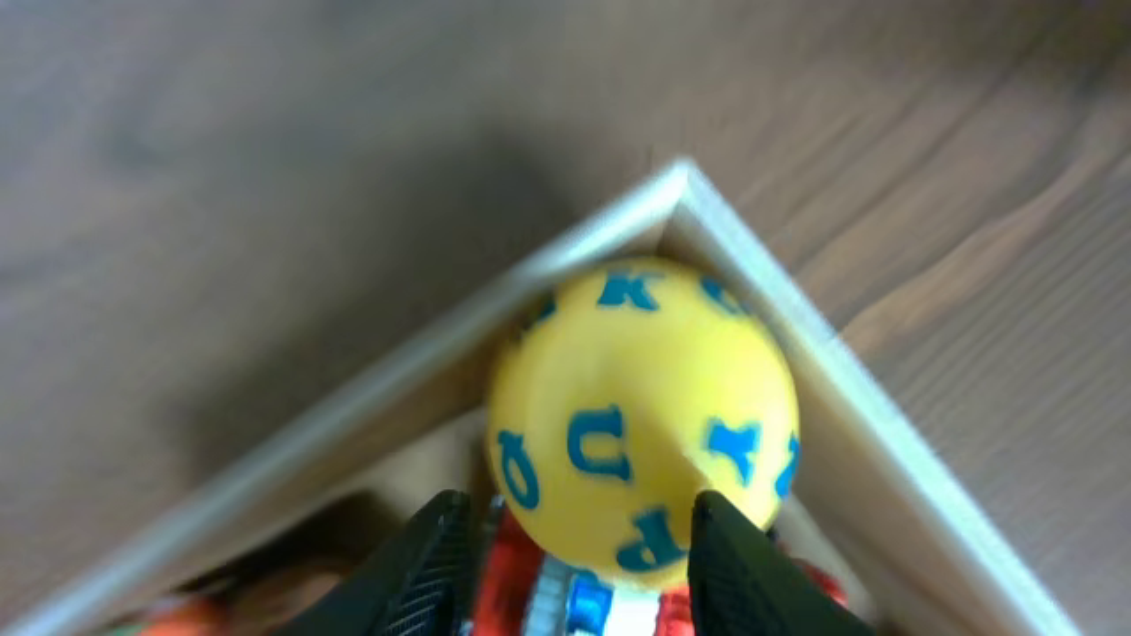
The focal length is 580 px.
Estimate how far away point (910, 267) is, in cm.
20.8
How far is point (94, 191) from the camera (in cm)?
22.4
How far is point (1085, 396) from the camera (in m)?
0.198
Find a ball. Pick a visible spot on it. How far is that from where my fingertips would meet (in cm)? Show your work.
Where the fingertips would meet: pixel (564, 522), depth ≈ 9.5 cm
Ball: pixel (642, 400), depth ≈ 10.2 cm
Ahead = object depth - fingertip depth = 10.2 - 9.5 = 0.7 cm
Right of the fingertips ≈ 1.4 cm
Down from the fingertips ≈ -1.9 cm
Total distance = √(ahead² + right² + down²) = √(0.7² + 1.4² + (-1.9)²) = 2.5 cm
